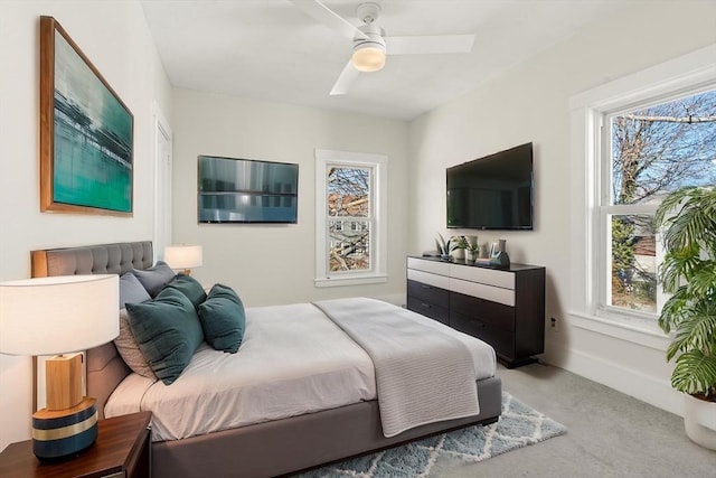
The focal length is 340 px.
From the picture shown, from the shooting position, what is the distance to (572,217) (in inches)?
112

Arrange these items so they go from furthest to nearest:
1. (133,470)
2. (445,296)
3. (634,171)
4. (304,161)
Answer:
(304,161) → (445,296) → (634,171) → (133,470)

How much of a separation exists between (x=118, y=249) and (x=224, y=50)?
2117 mm

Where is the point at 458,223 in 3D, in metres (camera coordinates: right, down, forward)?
(1.19, -0.19, 4.11)

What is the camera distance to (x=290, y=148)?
4.45m

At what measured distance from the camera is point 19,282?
3.29 ft

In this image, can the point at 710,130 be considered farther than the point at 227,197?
No

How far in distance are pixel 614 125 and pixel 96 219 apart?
3581 mm

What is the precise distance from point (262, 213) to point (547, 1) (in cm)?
342

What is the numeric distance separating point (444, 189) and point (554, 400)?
8.89 feet

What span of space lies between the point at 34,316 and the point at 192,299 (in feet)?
3.77

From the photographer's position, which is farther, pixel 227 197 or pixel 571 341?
pixel 227 197

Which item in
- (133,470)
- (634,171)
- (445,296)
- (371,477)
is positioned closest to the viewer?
(133,470)

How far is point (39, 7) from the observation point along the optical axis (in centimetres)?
128

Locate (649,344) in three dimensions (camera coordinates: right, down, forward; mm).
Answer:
(1975, 713, 2336)

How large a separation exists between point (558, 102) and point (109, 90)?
3.29 metres

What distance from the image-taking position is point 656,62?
7.59 ft

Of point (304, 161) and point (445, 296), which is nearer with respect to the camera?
point (445, 296)

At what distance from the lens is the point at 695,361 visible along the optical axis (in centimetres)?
183

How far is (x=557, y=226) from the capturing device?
2.99 m

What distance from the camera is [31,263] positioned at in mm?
1243

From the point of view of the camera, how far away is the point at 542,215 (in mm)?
3137

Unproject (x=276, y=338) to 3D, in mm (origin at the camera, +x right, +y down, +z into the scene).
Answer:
(-475, 583, 2018)
